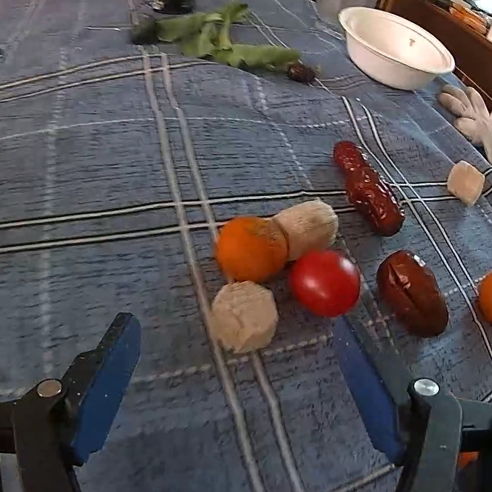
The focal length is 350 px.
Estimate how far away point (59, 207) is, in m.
0.165
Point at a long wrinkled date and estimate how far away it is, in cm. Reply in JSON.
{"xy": [368, 195], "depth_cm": 18.7}
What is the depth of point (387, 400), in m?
0.069
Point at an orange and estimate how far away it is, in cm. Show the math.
Position in the image: (253, 247)
Edges: (216, 249), (288, 249)
Size in the image = 288 - 216 = 72 px
Actual size: about 3.2 cm
Distance = focal length * actual size / size in the image = 350 * 3.2 / 72 = 15.6 cm
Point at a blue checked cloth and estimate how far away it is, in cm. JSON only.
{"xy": [94, 159], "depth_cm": 18.9}
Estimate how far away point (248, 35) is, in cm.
36.3
